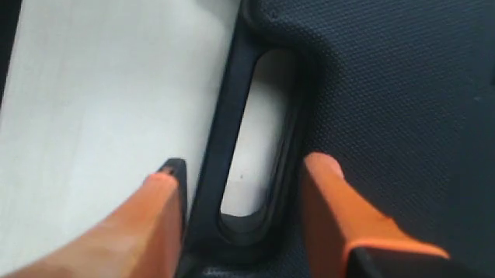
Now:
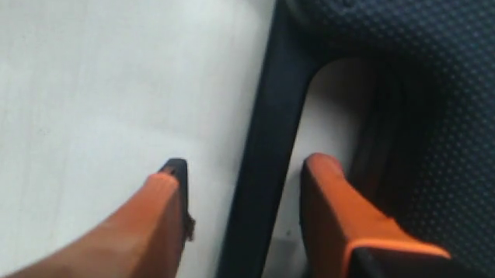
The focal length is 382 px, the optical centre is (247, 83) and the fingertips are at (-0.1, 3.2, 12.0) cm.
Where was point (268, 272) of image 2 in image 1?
[227, 204]
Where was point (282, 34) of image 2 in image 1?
[240, 35]
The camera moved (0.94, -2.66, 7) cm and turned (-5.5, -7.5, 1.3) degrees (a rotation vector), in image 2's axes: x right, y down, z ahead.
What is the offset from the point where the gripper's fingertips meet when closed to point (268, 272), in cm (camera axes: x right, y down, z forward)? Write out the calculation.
Match in image 1: (227, 204)
Lens distortion: small
Without the rotation = (227, 204) rotated by (5.5, 7.5, -1.3) degrees = (279, 165)
Parallax in y = 165 - 272 = -107 px
Pixels from centre = 165 - 83 = 82 px
Depth = (focal length * move down - pixels from centre * move ahead) / parallax = (382 * (-2.66) - 82 * 7) / (-107) = (-1016.12 - 574) / (-107) = -1590.12 / (-107) = 14.9 cm
Right of the camera = (x - centre x) * depth / focal length = (268 - 247) * 14.9 / 382 = 0.8 cm
Down from the camera = (y - centre y) * depth / focal length = (272 - 83) * 14.9 / 382 = 7.4 cm
Offset = (right, down, depth) - fingertips = (0.8, 7.4, 14.9) - (-0.1, 3.2, 12.0) = (0.9, 4.2, 2.9) cm
Between the fingers? no
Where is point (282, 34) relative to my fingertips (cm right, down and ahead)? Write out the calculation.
Match in image 1: (240, 35)
Lens distortion: small
Without the rotation = (240, 35) rotated by (5.5, 7.5, -1.3) degrees = (289, -4)
Parallax in y = -4 - 34 = -38 px
Pixels from centre = -4 - 83 = -87 px
Depth = (focal length * move down - pixels from centre * move ahead) / parallax = (382 * (-2.66) - (-87) * 7) / (-38) = (-1016.12 - (-609)) / (-38) = -407.12 / (-38) = 10.7 cm
Right of the camera = (x - centre x) * depth / focal length = (282 - 247) * 10.7 / 382 = 1.0 cm
Down from the camera = (y - centre y) * depth / focal length = (34 - 83) * 10.7 / 382 = -1.4 cm
Offset = (right, down, depth) - fingertips = (1.0, -1.4, 10.7) - (-0.1, 3.2, 12.0) = (1.1, -4.6, -1.3) cm
Between the fingers? no
